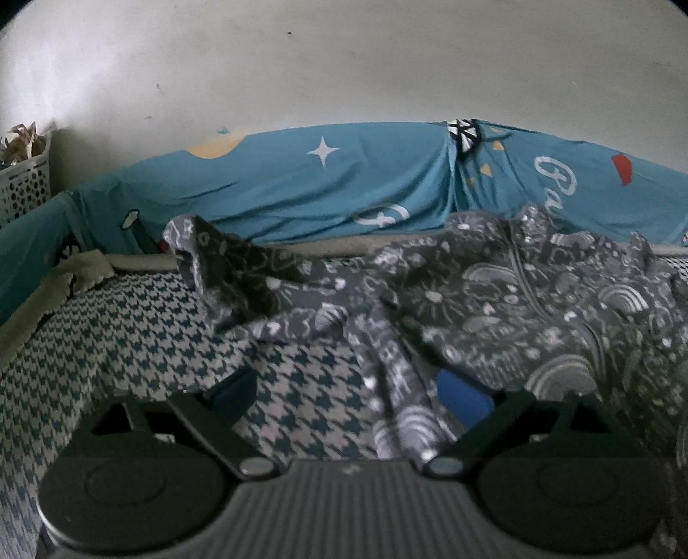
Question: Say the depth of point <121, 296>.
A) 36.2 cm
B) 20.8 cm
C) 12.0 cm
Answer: A)

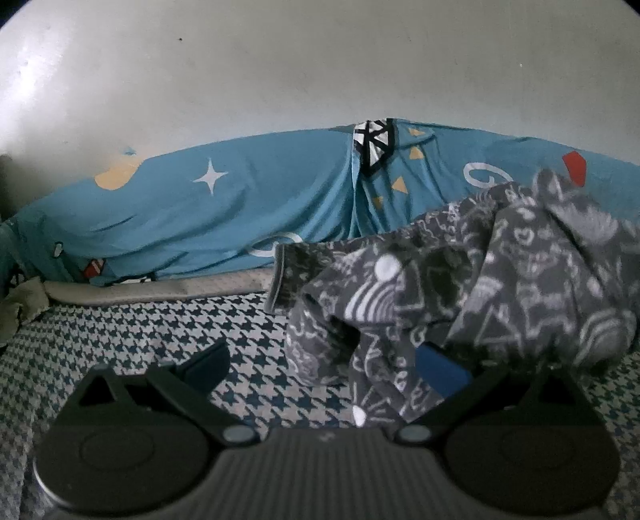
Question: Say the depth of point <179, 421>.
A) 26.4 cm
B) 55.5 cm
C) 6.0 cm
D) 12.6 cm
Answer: C)

